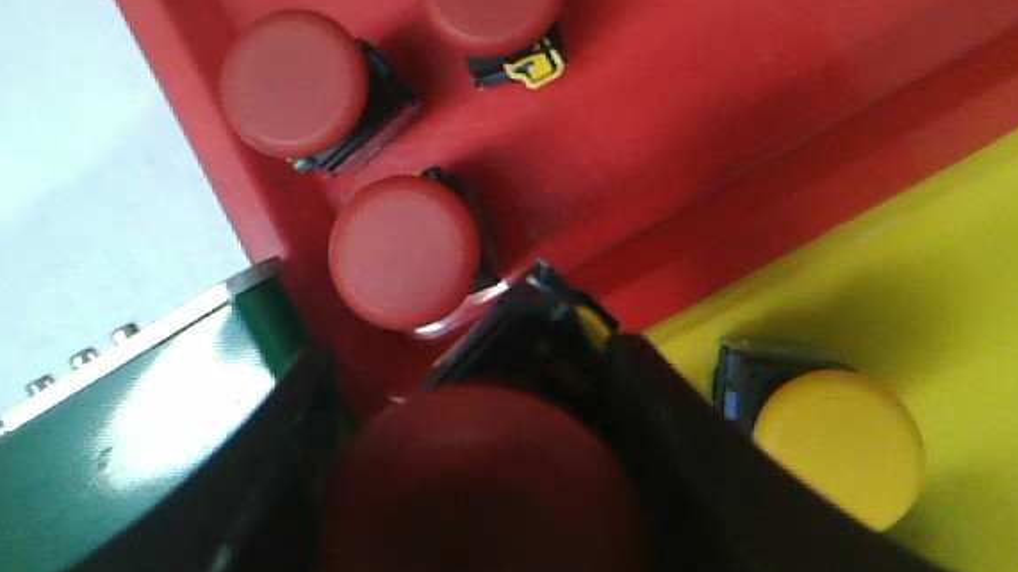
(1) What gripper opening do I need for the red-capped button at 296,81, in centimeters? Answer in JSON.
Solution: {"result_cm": 3.8}
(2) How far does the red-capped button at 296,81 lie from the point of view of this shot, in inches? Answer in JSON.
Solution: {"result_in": 8.8}
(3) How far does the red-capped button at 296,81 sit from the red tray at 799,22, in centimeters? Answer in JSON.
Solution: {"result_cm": 16.4}
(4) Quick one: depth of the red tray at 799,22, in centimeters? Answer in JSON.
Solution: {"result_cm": 28.4}
